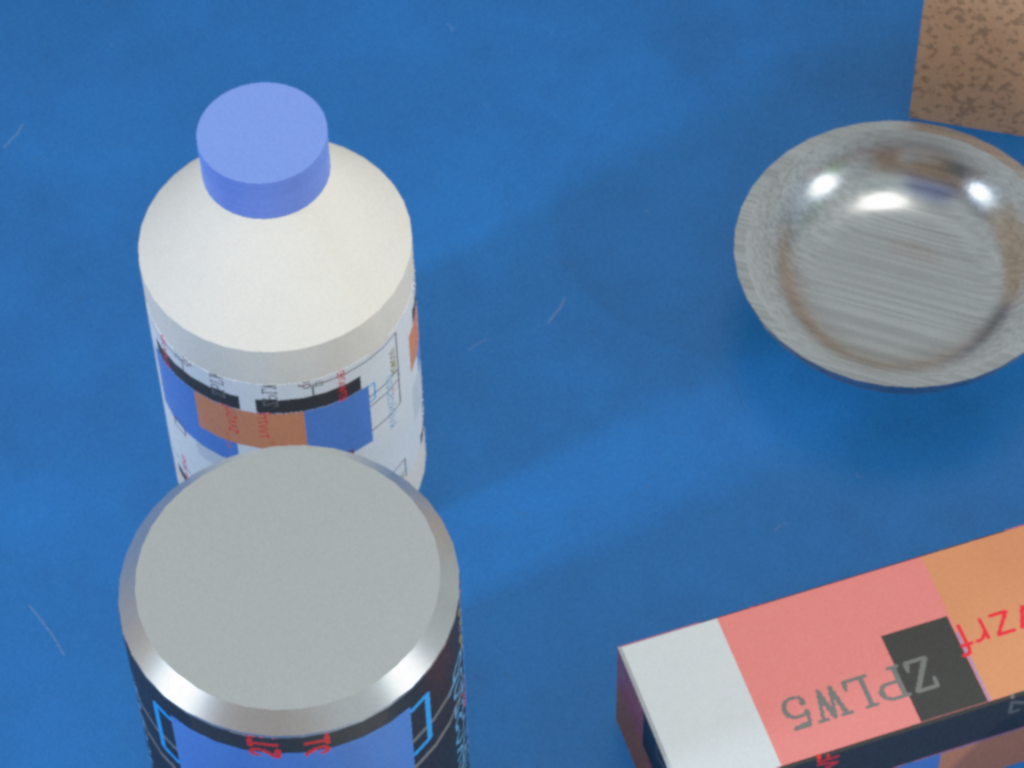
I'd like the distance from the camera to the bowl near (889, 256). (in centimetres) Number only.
89.0

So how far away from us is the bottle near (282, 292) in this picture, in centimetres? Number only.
76.1

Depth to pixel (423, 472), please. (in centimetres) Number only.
85.6

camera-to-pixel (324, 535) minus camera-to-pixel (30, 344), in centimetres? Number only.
-16.7

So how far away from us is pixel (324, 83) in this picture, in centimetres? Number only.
93.4

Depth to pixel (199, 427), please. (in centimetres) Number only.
80.3

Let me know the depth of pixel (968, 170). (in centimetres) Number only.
89.2

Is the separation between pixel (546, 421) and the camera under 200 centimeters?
Yes.

